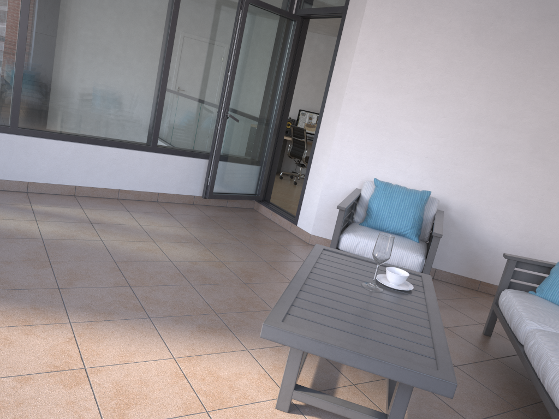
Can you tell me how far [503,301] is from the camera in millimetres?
3168

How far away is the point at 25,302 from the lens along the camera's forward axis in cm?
249

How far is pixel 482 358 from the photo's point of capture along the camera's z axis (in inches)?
119

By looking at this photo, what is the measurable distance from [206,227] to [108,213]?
2.85 feet

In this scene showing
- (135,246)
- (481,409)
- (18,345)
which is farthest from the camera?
(135,246)

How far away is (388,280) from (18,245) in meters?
2.37

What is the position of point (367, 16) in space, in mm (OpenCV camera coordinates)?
(771, -1687, 4232)

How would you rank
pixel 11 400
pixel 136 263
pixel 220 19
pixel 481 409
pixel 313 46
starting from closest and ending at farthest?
pixel 11 400 < pixel 481 409 < pixel 136 263 < pixel 220 19 < pixel 313 46

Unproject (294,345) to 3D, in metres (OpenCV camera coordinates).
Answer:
(0.06, 0.50, 1.78)

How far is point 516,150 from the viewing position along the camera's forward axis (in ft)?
13.6

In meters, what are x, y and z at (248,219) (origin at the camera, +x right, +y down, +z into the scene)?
(-0.33, 0.11, 5.10)

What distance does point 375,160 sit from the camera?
442 centimetres

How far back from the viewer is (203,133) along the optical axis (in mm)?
5098

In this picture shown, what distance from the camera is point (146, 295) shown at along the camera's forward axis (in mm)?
2871

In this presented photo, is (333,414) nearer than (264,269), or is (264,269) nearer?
(333,414)

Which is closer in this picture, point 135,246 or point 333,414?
point 333,414

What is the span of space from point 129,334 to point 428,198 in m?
2.65

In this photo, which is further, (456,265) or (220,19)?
(220,19)

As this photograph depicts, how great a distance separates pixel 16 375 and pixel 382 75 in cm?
358

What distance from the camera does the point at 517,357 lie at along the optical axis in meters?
3.17

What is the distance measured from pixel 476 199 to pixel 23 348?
365 centimetres

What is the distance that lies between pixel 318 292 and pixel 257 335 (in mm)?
636

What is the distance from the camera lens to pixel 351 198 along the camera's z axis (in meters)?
4.03
